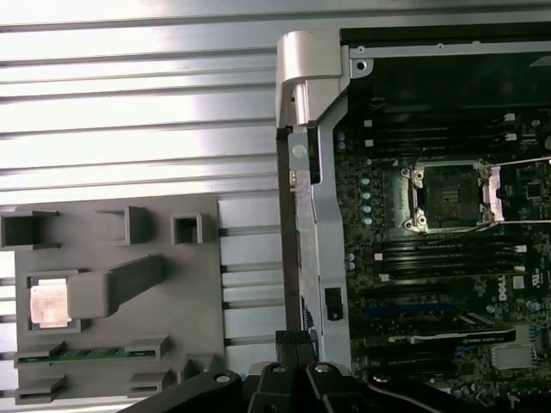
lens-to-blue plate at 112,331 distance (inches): not in this picture
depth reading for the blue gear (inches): blue gear not found
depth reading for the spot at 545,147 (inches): 14.1
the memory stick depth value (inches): 13.7
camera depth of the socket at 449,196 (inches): 14.0
